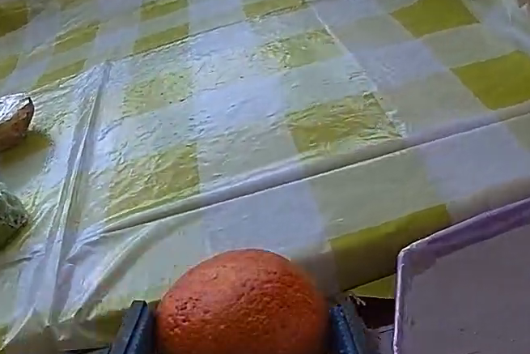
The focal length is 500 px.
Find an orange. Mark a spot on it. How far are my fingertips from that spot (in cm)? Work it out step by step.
Where the fingertips would meet: pixel (247, 330), depth ≈ 12.9 cm
Orange: pixel (245, 322), depth ≈ 10.6 cm
Ahead = object depth - fingertip depth = 10.6 - 12.9 = -2.3 cm
Right of the fingertips ≈ -0.1 cm
Down from the fingertips ≈ -0.8 cm
Distance = sqrt(ahead^2 + right^2 + down^2) = sqrt((-2.3)^2 + (-0.1)^2 + (-0.8)^2) = 2.4 cm
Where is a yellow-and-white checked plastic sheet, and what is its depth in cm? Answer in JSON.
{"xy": [303, 49], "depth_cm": 37.0}
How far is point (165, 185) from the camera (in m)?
0.285
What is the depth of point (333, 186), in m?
0.246
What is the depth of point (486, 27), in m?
0.326
